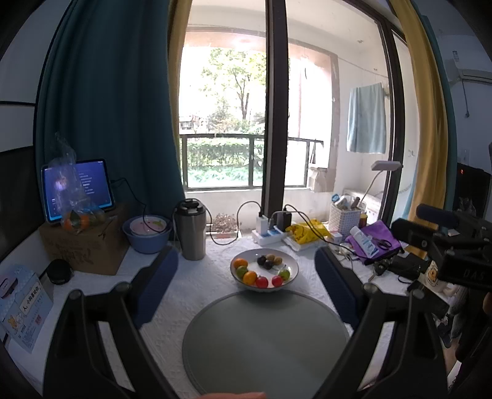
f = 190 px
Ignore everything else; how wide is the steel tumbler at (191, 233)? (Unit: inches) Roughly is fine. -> Probably around 3 inches.
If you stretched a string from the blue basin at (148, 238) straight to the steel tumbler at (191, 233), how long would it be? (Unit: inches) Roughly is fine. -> ~5 inches
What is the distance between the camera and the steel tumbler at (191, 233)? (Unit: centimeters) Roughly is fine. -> I'd estimate 49 centimeters.
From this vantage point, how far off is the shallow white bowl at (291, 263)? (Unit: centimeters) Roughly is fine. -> 48 centimeters.
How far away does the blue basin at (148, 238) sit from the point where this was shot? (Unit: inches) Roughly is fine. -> 19 inches, roughly.
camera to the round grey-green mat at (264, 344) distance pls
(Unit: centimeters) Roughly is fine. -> The camera is 26 centimeters from the round grey-green mat at (264, 344).
